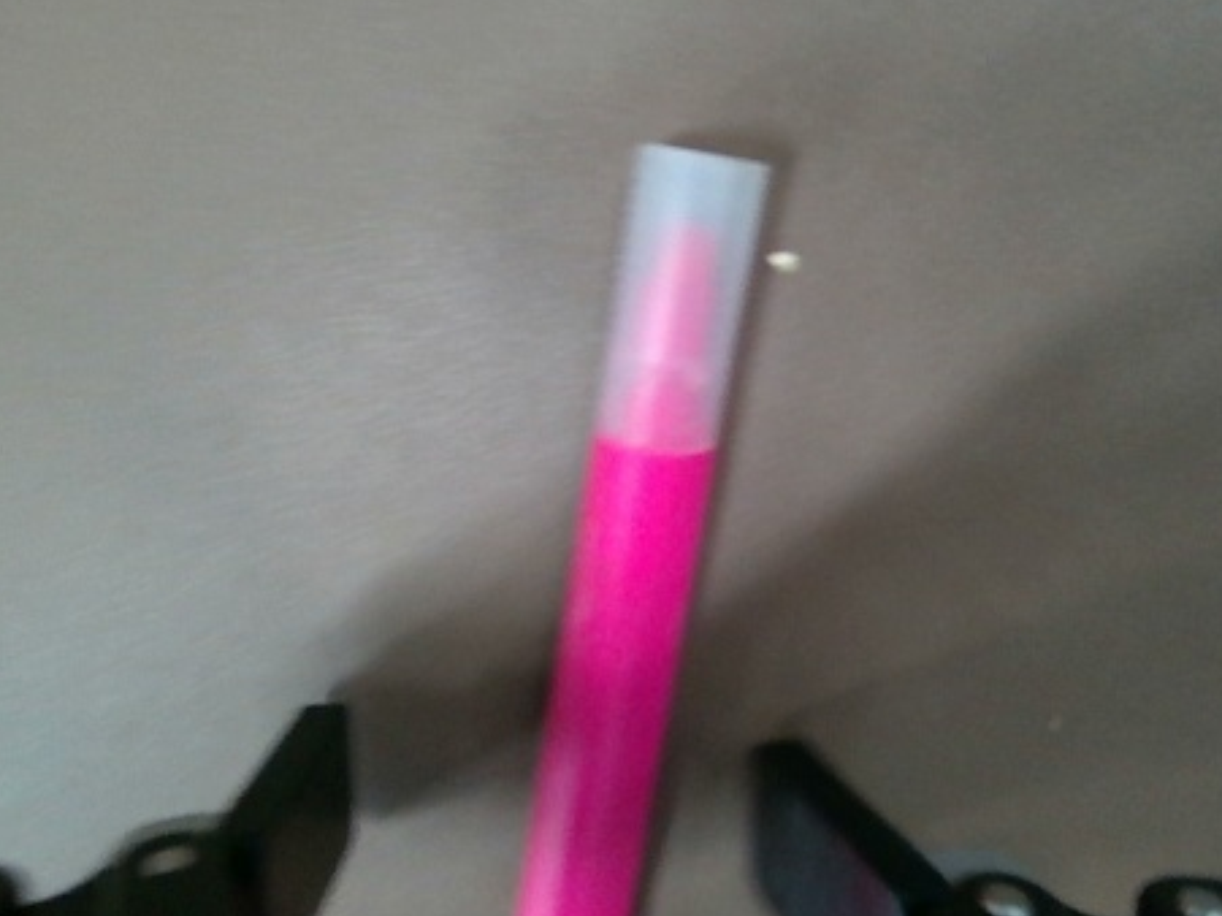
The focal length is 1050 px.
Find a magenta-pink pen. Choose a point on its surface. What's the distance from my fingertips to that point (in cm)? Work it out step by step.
Where the fingertips would meet: pixel (566, 760), depth ~ 16.4 cm
Magenta-pink pen: pixel (692, 231), depth ~ 13.4 cm
Forward = object depth - fingertip depth = 13.4 - 16.4 = -3.0 cm
Right of the fingertips ~ 1.8 cm
Down from the fingertips ~ -7.8 cm
Straight-line distance = sqrt(forward**2 + right**2 + down**2) = sqrt((-3.0)**2 + 1.8**2 + (-7.8)**2) = 8.5 cm
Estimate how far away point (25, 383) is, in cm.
15.7
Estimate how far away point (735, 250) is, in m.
0.134
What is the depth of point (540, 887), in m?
0.149
